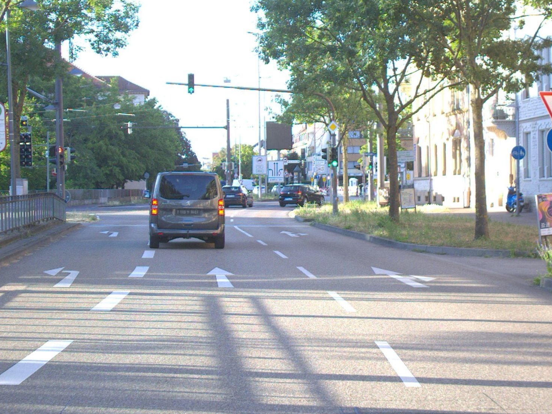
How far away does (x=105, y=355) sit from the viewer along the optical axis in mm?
11770

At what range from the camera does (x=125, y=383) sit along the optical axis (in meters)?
10.1

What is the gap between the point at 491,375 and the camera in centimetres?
1079

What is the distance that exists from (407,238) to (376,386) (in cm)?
2355

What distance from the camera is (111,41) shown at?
41901 millimetres

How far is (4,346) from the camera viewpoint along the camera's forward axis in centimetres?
1242

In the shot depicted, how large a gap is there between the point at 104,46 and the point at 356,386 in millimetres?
32619

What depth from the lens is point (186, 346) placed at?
41.0 ft

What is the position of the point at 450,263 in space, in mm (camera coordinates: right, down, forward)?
(3552, 1141, 26160)

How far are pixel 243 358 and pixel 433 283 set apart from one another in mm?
9717

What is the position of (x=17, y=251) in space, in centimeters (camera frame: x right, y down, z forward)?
(-544, 93, 2694)

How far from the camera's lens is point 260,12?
39.9 m

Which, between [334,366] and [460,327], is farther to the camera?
[460,327]

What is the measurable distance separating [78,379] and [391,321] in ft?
18.3

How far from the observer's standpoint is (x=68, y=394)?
948 cm

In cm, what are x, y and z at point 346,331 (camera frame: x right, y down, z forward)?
(76, 134, 1394)

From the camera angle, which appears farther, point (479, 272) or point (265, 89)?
point (265, 89)

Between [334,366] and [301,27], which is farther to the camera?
[301,27]

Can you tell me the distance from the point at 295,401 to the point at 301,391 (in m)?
0.52

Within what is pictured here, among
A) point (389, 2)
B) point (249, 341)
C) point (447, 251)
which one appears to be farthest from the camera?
point (447, 251)

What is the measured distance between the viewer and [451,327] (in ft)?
47.4

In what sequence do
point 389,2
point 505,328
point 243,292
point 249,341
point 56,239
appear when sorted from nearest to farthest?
1. point 249,341
2. point 505,328
3. point 243,292
4. point 389,2
5. point 56,239

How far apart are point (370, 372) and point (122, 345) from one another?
280cm
